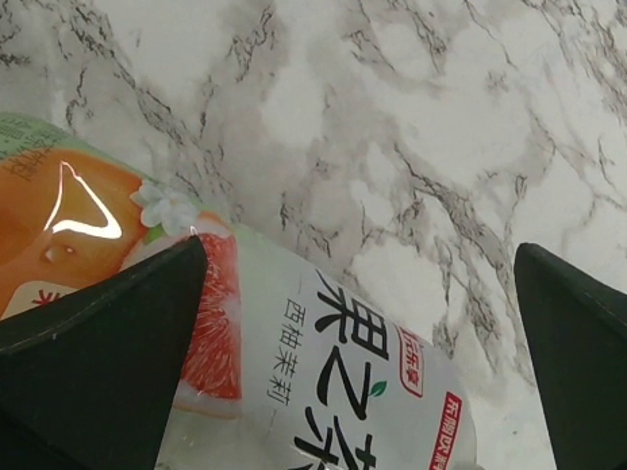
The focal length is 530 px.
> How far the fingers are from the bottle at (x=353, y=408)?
1.8in
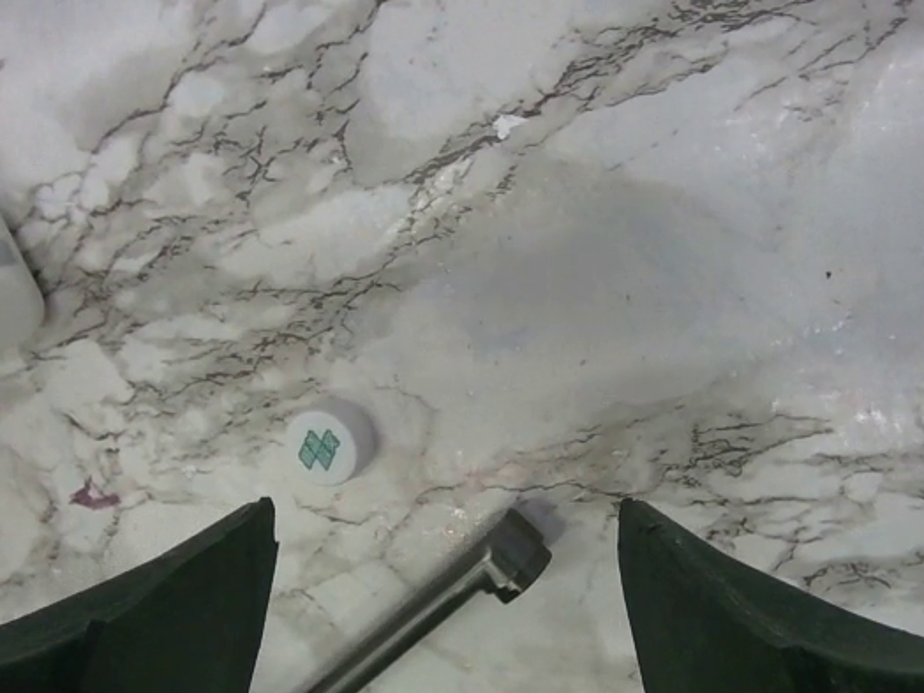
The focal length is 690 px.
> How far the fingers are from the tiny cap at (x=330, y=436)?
4.0in
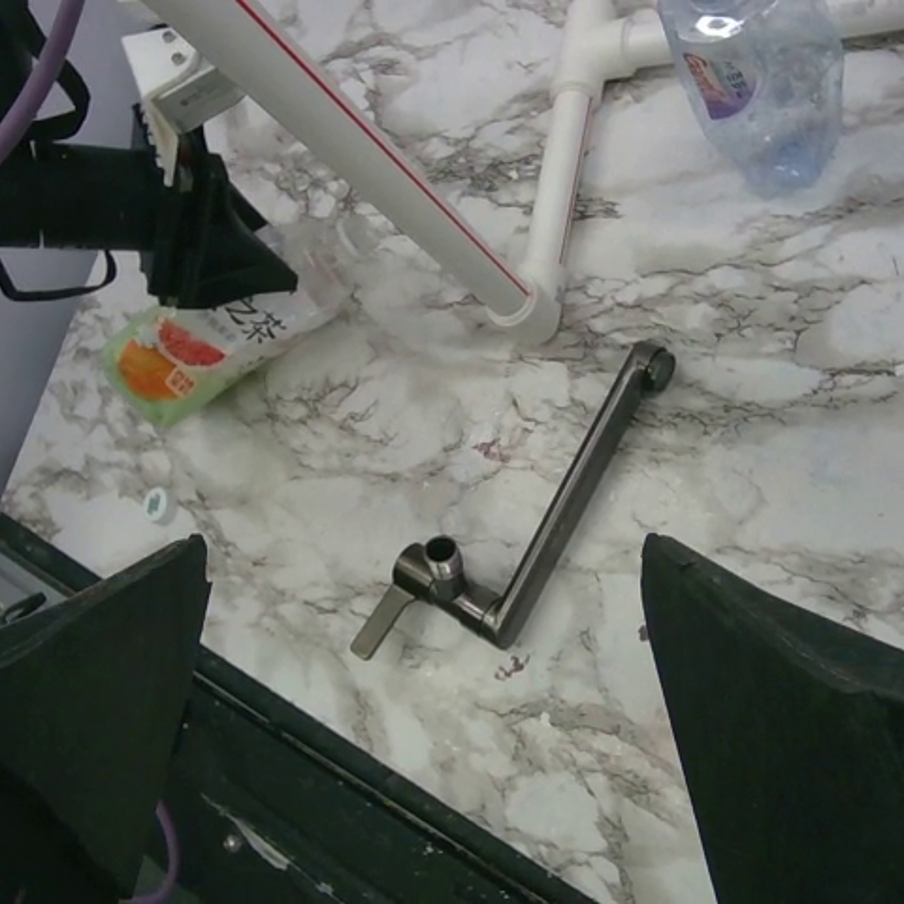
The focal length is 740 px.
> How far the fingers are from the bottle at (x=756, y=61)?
10.9in
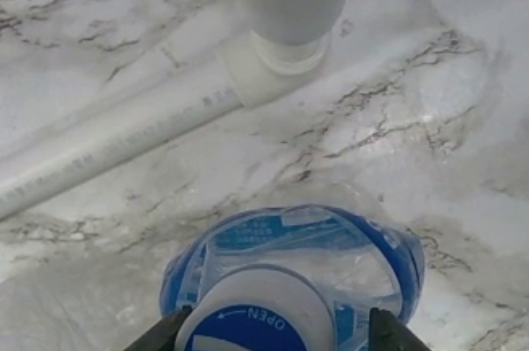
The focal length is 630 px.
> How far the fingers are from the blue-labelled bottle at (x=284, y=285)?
0.7in
